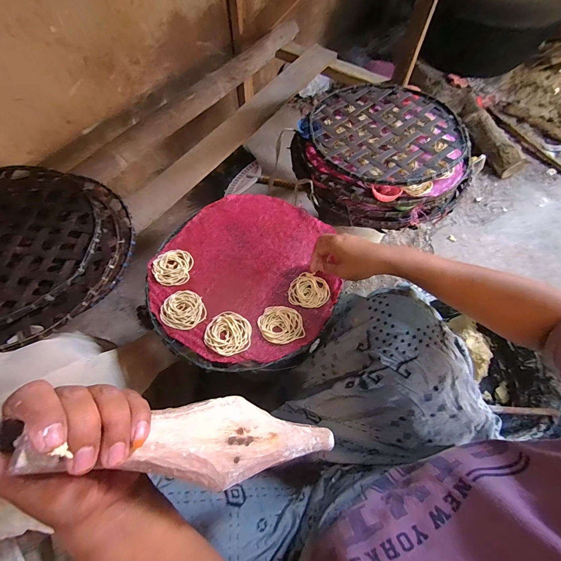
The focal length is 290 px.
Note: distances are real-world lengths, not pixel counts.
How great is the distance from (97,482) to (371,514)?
245 mm

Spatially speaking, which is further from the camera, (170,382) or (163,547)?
(170,382)

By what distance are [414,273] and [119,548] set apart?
16.08 inches

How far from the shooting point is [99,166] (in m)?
0.70

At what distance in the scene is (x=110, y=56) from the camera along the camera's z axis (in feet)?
2.72

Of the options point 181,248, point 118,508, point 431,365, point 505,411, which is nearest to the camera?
point 118,508

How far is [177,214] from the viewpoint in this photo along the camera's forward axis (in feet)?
3.56

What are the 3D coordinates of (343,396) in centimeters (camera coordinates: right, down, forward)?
(10.0, 18.5, 46.7)

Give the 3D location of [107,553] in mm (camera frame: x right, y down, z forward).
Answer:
(-124, 195, 210)

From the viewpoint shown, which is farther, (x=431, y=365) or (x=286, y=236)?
(x=286, y=236)

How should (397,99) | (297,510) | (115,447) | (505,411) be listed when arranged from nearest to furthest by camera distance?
(115,447) → (297,510) → (505,411) → (397,99)

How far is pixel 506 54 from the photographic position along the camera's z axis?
1165mm

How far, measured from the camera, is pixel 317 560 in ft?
0.90

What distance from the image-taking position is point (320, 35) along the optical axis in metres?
1.48

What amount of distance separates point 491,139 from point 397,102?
70.3cm

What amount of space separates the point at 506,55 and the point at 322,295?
1398mm

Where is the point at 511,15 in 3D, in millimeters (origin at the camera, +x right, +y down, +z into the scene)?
(821, -945, 1047)

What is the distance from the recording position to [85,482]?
18.5cm

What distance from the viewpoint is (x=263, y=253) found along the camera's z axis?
0.56 m

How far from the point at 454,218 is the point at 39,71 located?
1.33 m

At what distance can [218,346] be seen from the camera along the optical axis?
0.47m

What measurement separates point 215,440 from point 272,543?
1.027 feet

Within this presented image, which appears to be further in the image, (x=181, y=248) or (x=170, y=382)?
(x=170, y=382)
